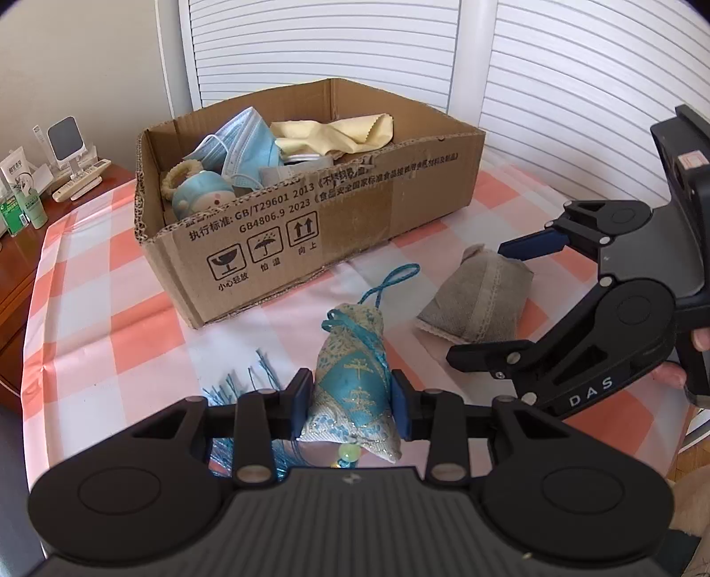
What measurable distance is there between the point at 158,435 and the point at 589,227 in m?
0.25

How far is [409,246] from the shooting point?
0.25 meters

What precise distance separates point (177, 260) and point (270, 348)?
0.244 feet

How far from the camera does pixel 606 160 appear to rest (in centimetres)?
32.2

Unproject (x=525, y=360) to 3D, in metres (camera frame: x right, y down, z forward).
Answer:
(0.079, 0.028, 0.134)

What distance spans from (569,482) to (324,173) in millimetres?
173

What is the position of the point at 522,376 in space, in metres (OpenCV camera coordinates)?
(0.078, 0.035, 0.134)

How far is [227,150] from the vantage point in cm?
25.8

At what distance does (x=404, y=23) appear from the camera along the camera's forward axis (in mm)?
381

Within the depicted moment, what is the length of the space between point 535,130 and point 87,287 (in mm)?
553

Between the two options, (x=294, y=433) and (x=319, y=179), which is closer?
(x=294, y=433)

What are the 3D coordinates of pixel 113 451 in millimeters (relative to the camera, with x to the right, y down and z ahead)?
(-55, 35, 56)

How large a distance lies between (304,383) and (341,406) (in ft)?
0.06

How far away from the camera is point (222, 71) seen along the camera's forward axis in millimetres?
636

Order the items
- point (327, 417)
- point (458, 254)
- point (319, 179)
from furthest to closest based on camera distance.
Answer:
point (458, 254) → point (319, 179) → point (327, 417)

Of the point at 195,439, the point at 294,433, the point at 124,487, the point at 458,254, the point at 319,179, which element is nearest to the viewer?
the point at 124,487

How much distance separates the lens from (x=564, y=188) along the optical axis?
15.45 inches

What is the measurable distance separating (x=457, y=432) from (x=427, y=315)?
0.397ft

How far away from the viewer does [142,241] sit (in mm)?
136

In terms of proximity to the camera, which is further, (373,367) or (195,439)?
(373,367)

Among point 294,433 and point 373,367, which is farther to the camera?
point 373,367

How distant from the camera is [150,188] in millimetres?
212

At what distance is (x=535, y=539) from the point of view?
0.04 m
